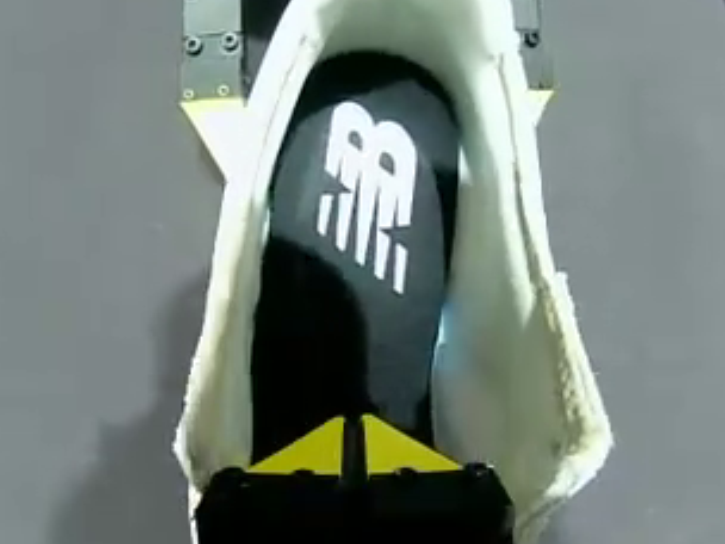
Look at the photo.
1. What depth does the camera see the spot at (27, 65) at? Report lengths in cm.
19 centimeters
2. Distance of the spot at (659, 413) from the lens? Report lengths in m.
0.20 meters
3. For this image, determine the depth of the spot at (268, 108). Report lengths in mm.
107 millimeters
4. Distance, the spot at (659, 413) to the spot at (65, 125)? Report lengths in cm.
30 centimeters
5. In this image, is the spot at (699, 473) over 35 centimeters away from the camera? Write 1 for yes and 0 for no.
0
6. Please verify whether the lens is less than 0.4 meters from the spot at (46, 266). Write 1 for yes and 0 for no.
1
